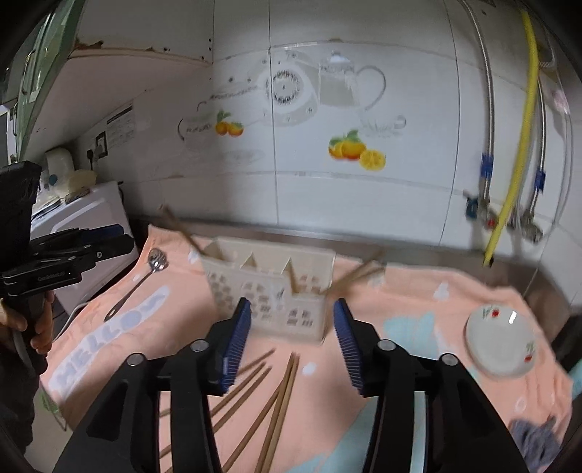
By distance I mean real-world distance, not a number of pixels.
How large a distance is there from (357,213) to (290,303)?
21.0 centimetres

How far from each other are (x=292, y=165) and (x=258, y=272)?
0.703 ft

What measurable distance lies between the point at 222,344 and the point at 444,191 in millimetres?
404

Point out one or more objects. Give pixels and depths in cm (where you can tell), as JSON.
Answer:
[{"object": "metal spoon", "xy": [158, 259], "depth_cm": 51.5}, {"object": "small white dish", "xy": [500, 338]}, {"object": "peach towel", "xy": [418, 291], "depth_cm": 38.5}, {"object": "grey cloth", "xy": [535, 440]}, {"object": "white appliance", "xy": [84, 218]}, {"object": "white slotted utensil caddy", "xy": [269, 287], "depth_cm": 28.6}]

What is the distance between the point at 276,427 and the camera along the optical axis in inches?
8.40

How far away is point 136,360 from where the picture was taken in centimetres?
6.0

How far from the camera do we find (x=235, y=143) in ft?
1.287

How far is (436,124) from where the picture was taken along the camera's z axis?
0.268 m

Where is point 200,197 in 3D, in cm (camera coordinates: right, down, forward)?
(-20.7, -11.7, 48.0)

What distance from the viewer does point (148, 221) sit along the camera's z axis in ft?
1.796

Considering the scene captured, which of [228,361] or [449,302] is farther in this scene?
[449,302]

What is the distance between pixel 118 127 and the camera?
0.445 metres

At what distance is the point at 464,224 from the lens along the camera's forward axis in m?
0.329

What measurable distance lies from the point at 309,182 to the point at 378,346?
1.161 ft

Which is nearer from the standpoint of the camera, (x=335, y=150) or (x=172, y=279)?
(x=335, y=150)

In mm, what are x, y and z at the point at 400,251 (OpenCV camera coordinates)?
(203, 7, 377)

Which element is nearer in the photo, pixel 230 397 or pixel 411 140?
pixel 230 397

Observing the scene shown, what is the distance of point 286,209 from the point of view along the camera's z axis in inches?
17.05
